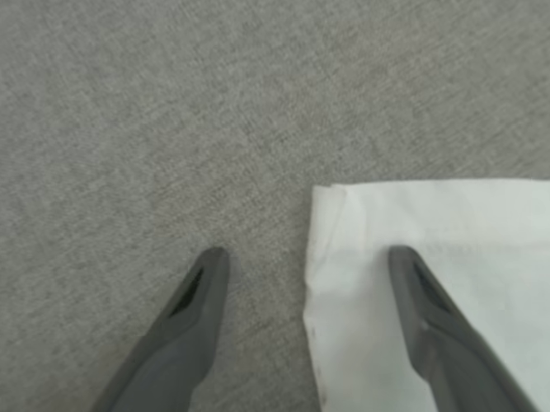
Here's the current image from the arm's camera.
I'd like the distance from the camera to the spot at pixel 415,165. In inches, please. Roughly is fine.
Somewhere near 4 in.
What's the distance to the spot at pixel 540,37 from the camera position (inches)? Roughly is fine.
Depth: 4 in.
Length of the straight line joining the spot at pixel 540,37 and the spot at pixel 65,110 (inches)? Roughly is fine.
Roughly 5 in.
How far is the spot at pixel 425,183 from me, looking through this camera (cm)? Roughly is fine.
The spot at pixel 425,183 sits about 10 cm away.
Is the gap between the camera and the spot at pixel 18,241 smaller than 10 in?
Yes.
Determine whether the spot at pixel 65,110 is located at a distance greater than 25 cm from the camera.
No.
